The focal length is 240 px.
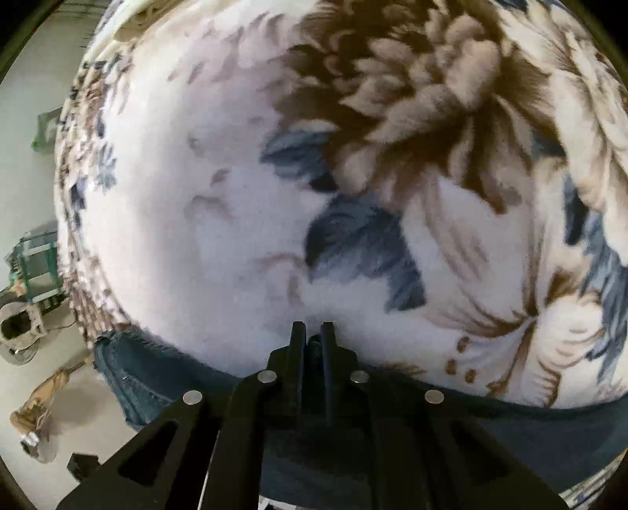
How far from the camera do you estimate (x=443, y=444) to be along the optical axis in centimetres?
4.8

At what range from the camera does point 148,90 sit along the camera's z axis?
0.14m

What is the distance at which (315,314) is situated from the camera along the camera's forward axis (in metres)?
0.14
